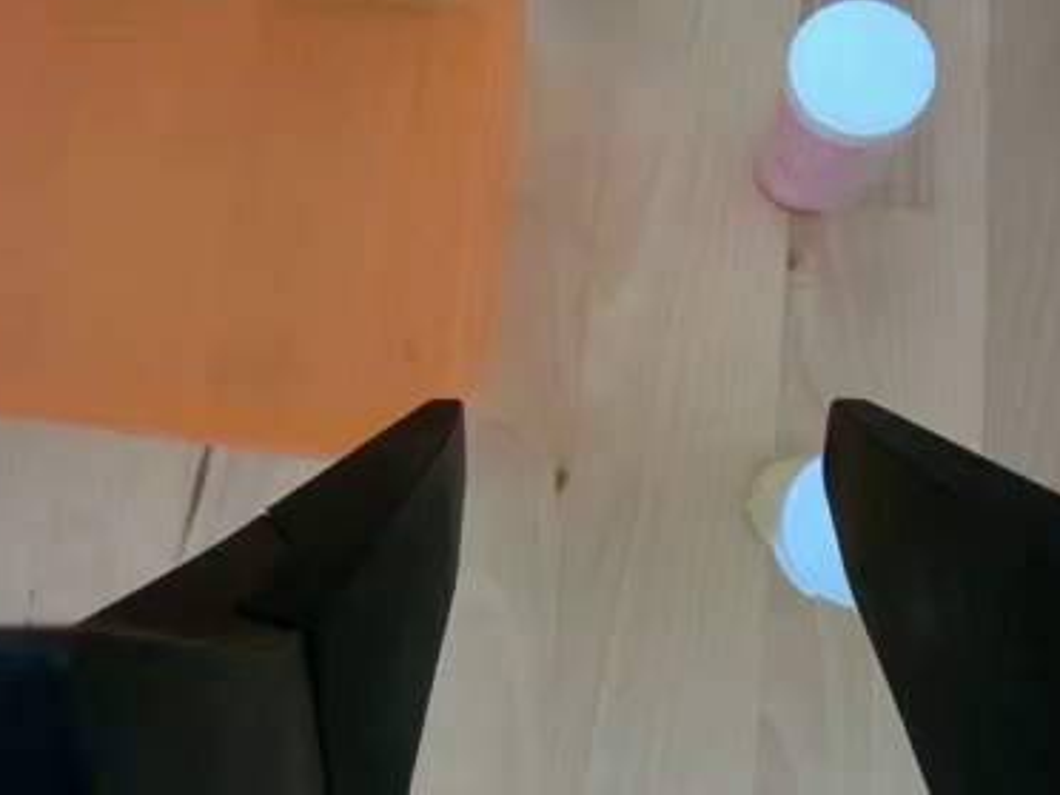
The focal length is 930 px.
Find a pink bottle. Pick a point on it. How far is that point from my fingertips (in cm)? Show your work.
Where the fingertips would meet: at (640, 453), depth: about 11.0 cm
Pink bottle: at (861, 52), depth: about 16.8 cm
Forward = object depth - fingertip depth = 16.8 - 11.0 = 5.8 cm
Right of the fingertips: about 4.6 cm
Down from the fingertips: about -6.3 cm
Straight-line distance = sqrt(forward^2 + right^2 + down^2) = sqrt(5.8^2 + 4.6^2 + (-6.3)^2) = 9.7 cm
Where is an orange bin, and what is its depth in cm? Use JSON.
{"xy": [81, 35], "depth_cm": 25.0}
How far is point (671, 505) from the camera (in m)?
0.217
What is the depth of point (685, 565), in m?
0.215
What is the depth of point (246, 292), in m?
0.234
